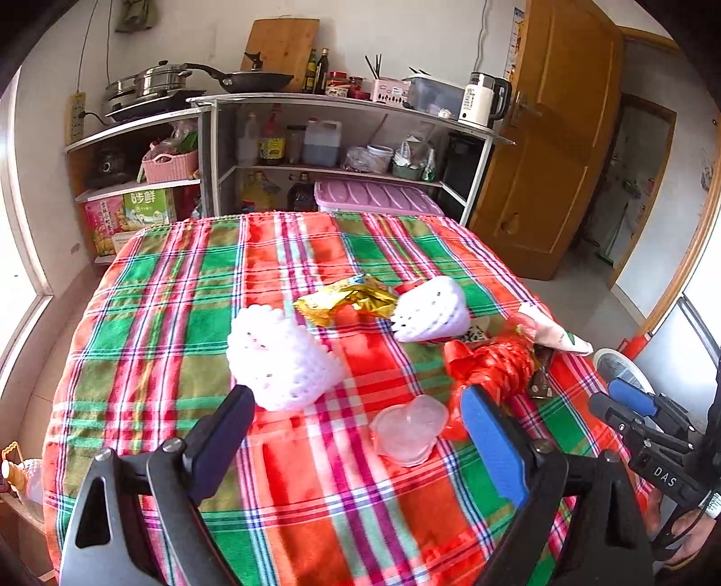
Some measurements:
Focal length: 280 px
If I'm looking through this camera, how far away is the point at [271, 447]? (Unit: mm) Roughly 158 mm.
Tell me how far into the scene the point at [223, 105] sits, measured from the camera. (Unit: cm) Roughly 70.9 cm.
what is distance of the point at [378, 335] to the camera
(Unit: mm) Roughly 249 mm.
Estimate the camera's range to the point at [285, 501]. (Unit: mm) Roughly 132 mm.
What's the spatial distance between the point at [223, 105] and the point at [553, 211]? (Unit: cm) Roughly 163.0 cm.
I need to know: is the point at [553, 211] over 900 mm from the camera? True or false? True.
